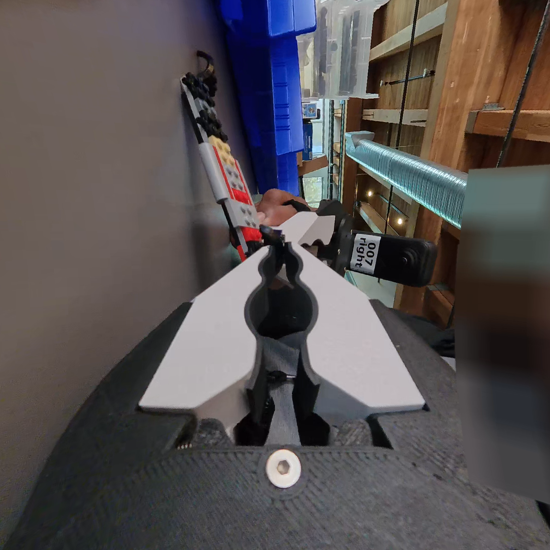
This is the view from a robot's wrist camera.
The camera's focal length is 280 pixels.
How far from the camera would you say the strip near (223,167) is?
Somewhere near 15.8 centimeters.
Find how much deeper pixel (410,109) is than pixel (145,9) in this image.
by 437.8 centimeters
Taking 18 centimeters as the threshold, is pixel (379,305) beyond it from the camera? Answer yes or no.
No
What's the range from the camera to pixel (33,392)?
Maybe 6.3 centimeters.
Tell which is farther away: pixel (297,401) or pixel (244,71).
The farther one is pixel (244,71).
